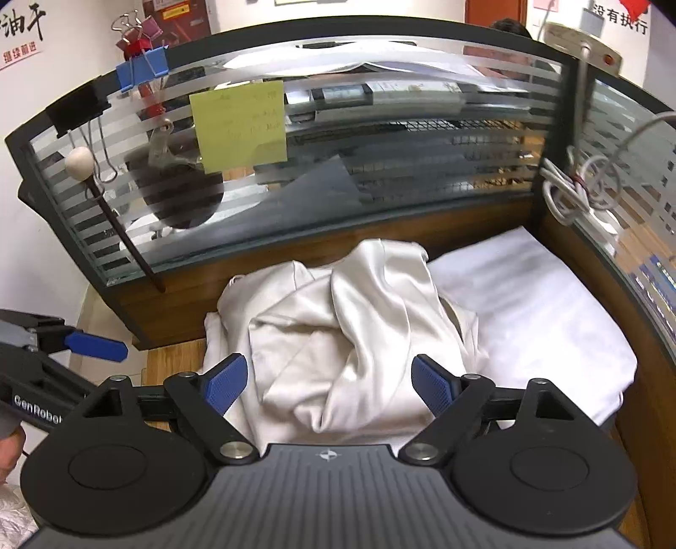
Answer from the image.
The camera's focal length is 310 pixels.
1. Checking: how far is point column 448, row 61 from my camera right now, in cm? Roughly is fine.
22 cm
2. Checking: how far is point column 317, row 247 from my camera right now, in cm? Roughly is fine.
34 cm
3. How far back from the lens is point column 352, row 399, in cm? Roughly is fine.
20 cm
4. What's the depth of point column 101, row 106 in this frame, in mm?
174 mm
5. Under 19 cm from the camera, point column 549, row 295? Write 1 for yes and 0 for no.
0
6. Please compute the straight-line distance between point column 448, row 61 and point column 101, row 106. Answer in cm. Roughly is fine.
30 cm
